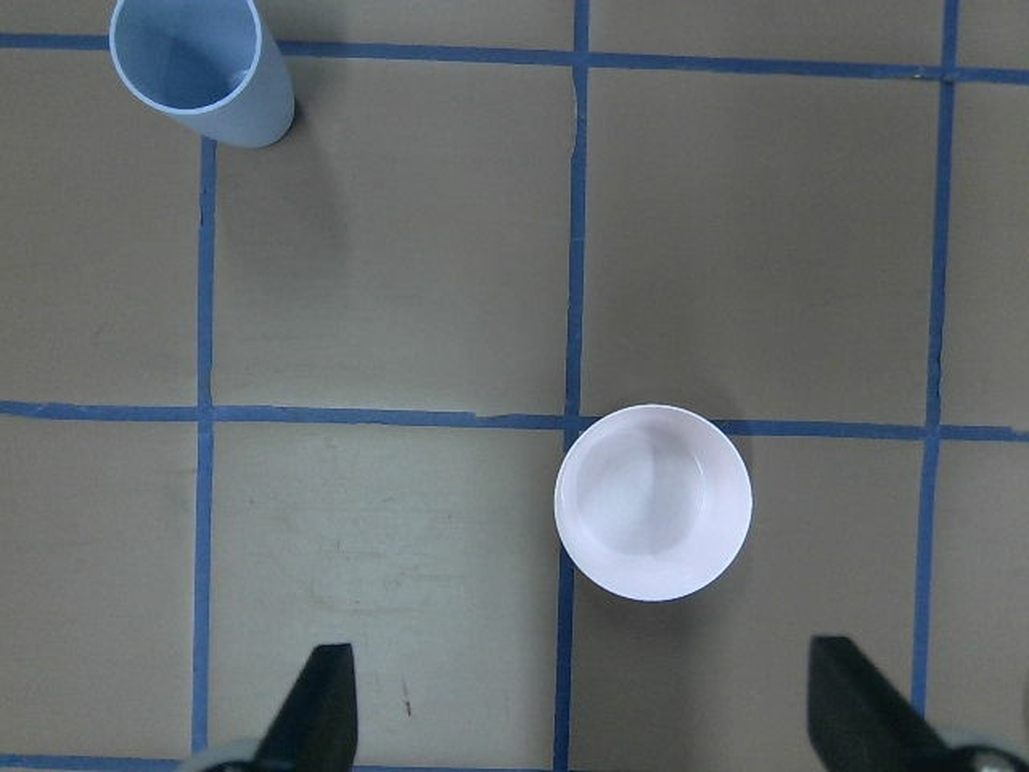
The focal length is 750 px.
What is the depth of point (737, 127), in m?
0.486
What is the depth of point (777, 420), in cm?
49.7
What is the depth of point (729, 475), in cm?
46.3
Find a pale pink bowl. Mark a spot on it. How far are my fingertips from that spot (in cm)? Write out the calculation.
Where the fingertips would meet: pixel (576, 656), depth ≈ 16.0 cm
Pale pink bowl: pixel (653, 504), depth ≈ 49.5 cm
Ahead = object depth - fingertip depth = 49.5 - 16.0 = 33.5 cm
Right of the fingertips ≈ 7.7 cm
Down from the fingertips ≈ 1.9 cm
Distance = sqrt(ahead^2 + right^2 + down^2) = sqrt(33.5^2 + 7.7^2 + 1.9^2) = 34.4 cm
